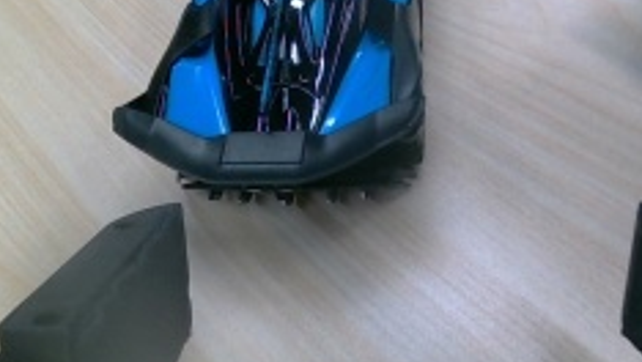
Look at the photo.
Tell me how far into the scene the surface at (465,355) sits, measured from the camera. Around 12.3 centimeters.
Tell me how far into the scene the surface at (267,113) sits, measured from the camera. Around 13.4 centimeters.
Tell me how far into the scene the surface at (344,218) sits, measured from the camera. Around 14.7 centimeters.
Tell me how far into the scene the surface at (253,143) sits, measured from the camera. Around 12.6 centimeters.
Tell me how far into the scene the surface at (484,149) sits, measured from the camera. Around 15.1 centimeters.
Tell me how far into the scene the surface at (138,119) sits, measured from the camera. Around 13.1 centimeters.
